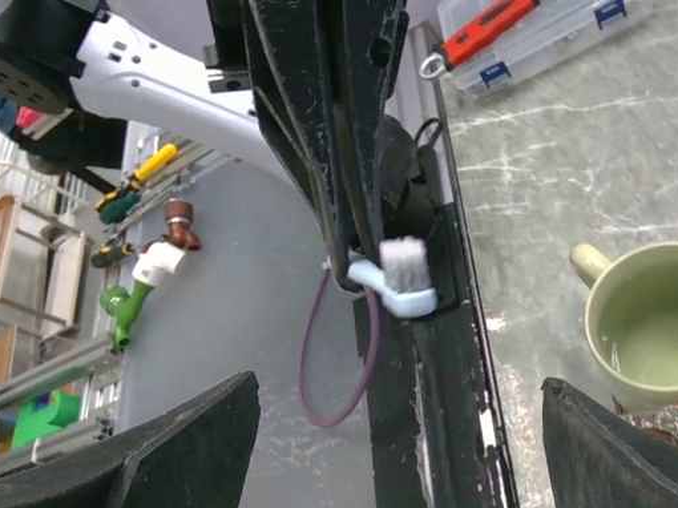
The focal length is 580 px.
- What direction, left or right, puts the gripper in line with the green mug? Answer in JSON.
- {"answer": "right"}
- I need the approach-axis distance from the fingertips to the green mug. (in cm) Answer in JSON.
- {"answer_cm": 16.5}
